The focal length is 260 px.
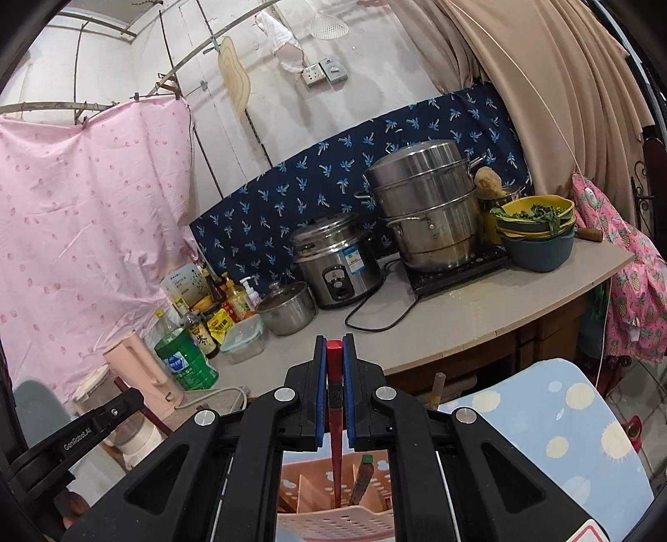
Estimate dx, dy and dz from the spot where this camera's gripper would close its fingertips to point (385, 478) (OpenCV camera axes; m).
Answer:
(0.055, 0.187, 0.096)

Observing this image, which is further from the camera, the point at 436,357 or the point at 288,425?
the point at 436,357

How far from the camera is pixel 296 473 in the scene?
0.744 feet

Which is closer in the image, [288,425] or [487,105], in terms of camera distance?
[288,425]

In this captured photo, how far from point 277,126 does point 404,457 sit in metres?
1.181

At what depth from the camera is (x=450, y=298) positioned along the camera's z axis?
0.592 meters

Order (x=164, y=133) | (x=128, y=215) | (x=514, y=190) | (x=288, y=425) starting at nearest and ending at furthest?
(x=288, y=425) → (x=514, y=190) → (x=128, y=215) → (x=164, y=133)

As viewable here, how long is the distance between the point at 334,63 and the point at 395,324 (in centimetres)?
103.9

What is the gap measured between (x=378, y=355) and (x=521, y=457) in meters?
0.494

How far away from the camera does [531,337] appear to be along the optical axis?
55.4 centimetres

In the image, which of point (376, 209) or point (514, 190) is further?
point (376, 209)

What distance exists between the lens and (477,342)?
43.1 centimetres

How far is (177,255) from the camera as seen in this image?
97.4 centimetres

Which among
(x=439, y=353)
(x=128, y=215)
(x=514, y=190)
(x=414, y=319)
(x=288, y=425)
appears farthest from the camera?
(x=128, y=215)

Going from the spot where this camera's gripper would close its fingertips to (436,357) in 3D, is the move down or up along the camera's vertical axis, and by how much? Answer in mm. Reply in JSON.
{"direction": "down", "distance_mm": 110}

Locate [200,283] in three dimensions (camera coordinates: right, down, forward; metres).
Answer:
(-0.604, 0.016, 1.049)

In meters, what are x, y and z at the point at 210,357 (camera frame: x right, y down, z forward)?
(-0.460, 0.283, 0.843)

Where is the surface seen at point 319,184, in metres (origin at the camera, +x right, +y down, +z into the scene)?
(-0.061, -0.362, 0.926)

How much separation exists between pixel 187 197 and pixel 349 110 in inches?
32.33

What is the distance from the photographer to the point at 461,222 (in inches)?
22.40

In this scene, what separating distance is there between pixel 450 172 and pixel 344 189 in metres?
0.468

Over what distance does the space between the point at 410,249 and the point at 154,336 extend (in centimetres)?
89.8

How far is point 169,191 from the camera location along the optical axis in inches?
35.53

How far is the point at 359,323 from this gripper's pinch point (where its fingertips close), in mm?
557

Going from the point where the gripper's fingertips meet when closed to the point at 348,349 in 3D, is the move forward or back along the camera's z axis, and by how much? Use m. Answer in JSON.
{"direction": "back", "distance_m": 0.021}

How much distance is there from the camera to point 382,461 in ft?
0.711

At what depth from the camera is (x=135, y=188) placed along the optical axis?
0.736 meters
